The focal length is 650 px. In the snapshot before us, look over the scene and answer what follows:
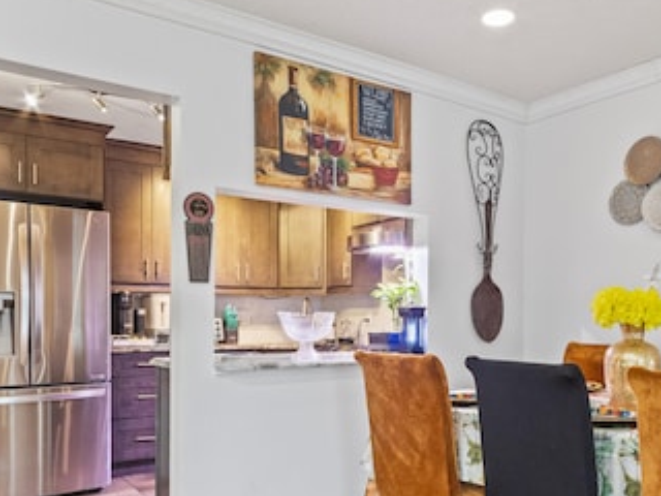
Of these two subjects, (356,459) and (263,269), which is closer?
(356,459)

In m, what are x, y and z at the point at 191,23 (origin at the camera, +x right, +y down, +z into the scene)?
(-0.58, -0.95, 2.99)

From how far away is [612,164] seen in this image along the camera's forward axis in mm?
3613

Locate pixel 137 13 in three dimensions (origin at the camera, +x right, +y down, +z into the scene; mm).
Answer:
(-778, -953, 2890)

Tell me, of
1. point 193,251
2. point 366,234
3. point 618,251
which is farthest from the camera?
point 366,234

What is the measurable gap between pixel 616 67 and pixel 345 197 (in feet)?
5.41

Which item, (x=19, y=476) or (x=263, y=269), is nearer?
(x=19, y=476)

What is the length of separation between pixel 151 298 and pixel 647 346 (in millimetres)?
4016

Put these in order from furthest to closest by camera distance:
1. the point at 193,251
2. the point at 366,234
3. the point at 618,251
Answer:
the point at 366,234, the point at 618,251, the point at 193,251

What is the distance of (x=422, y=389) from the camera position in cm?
222

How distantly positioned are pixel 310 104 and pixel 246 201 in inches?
86.8

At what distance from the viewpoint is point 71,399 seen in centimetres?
412

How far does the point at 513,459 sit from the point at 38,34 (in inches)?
92.2

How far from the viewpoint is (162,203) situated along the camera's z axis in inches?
204

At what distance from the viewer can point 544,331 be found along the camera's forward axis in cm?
391

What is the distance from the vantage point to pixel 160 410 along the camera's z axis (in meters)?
3.15

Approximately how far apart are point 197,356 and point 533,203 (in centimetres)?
236

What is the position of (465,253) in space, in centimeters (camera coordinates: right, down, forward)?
(83, 4, 385)

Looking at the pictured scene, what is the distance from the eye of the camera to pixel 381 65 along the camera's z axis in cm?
352

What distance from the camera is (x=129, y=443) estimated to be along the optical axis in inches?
180

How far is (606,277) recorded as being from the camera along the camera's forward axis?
357 cm

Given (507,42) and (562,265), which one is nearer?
(507,42)

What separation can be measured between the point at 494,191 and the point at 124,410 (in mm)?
2919
